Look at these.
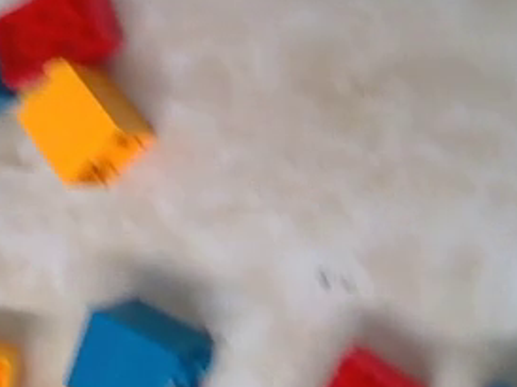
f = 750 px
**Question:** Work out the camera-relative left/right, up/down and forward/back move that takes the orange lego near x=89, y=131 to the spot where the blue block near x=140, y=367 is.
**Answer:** right: 2.1 centimetres, then down: 8.2 centimetres, then back: 1.9 centimetres

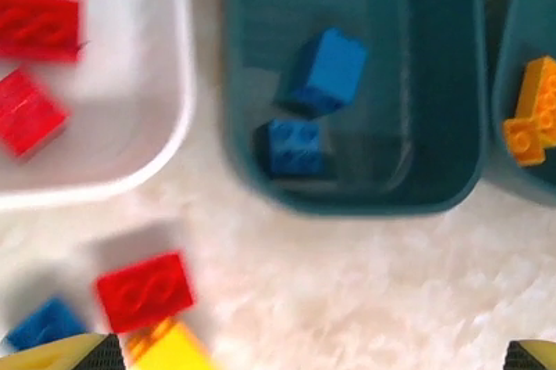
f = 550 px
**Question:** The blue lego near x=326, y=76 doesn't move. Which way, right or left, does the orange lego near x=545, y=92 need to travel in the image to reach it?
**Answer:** left

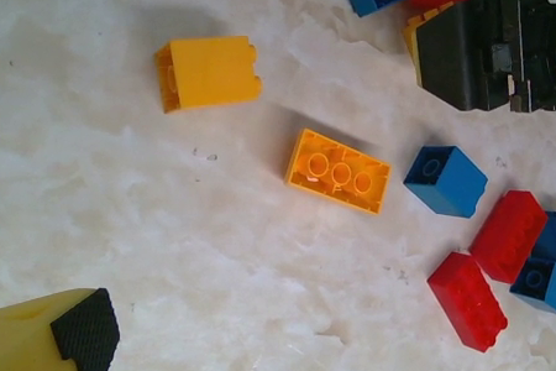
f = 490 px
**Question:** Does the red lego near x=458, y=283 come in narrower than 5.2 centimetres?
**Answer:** yep

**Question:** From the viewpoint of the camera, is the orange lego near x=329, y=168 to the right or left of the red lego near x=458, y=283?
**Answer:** left

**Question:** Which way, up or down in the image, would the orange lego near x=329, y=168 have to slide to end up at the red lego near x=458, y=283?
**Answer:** down

